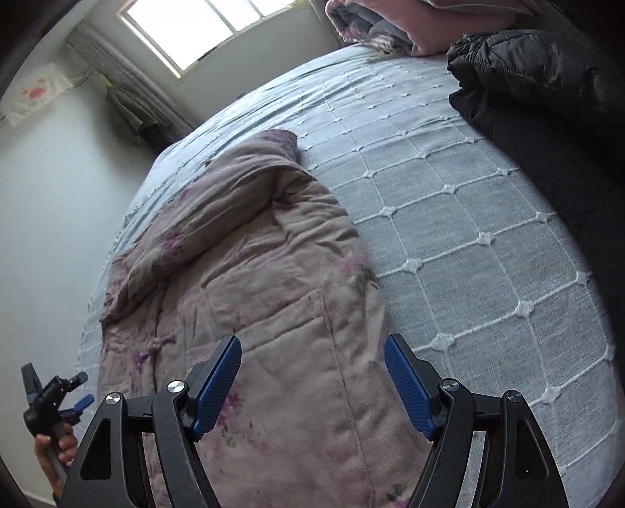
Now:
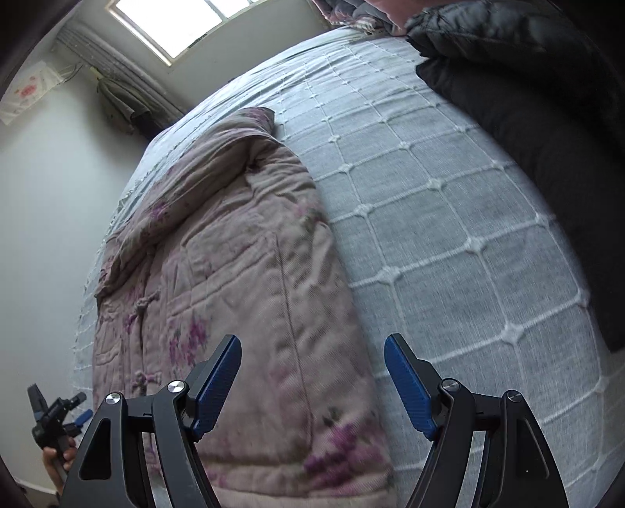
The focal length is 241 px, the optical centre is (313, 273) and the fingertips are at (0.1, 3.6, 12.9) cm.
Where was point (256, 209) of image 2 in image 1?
[293, 258]
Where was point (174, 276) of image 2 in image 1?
[193, 321]
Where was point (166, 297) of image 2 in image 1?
[184, 343]
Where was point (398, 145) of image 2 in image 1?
[442, 188]
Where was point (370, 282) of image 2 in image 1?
[423, 349]
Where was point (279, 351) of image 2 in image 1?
[337, 432]
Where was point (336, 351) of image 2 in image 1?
[398, 431]
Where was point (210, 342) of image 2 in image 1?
[245, 406]
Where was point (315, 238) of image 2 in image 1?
[368, 303]
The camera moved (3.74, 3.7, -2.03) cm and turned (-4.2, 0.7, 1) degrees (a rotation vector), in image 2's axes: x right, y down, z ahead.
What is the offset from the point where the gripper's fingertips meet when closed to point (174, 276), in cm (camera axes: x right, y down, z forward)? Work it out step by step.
In image 1: (193, 321)
Lens distortion: too large to triangulate
Estimated depth: about 27.1 cm
Right of the camera: about -17.8 cm
Down from the camera: about 0.4 cm
Offset = (right, down, depth) - fingertips = (-17.8, 0.4, 27.1) - (0.1, 3.6, 12.9) = (-17.9, -3.2, 14.2) cm
Is that point where the fingertips would close? no
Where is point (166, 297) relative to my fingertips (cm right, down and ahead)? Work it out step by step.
In image 1: (184, 343)
Lens distortion: too large to triangulate
Estimated depth: about 26.6 cm
Right of the camera: about -18.9 cm
Down from the camera: about 3.1 cm
Offset = (right, down, depth) - fingertips = (-18.9, 3.1, 26.6) - (0.1, 3.6, 12.9) = (-19.0, -0.5, 13.7) cm
Is that point where the fingertips would close? no
